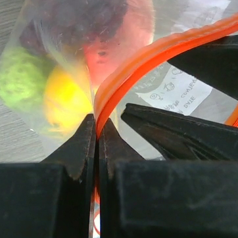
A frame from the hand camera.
Give me the fingertip distance to the orange-red zipper at pixel (166, 50). Give it in inches. A rough figure will do. Tell me briefly. Approximately 2 in.
How far does the lime-green ball at pixel (17, 76) sit from the gripper fingertips (inches)? A rough figure will do. Tell me briefly. Around 9 in to the lime-green ball at pixel (17, 76).
